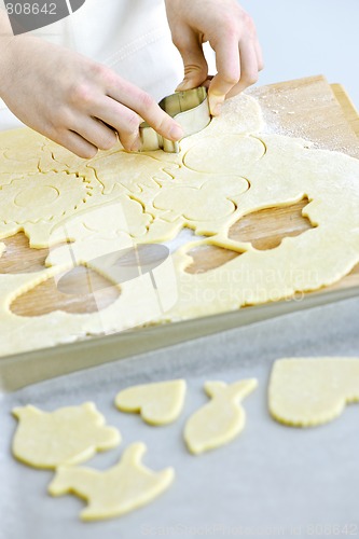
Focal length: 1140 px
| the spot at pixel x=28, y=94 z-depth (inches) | 35 |
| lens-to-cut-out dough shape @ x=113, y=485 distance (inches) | 25 |
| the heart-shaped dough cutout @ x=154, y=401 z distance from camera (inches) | 27 |
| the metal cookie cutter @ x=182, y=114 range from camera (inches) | 36 |
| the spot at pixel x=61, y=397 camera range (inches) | 28 |
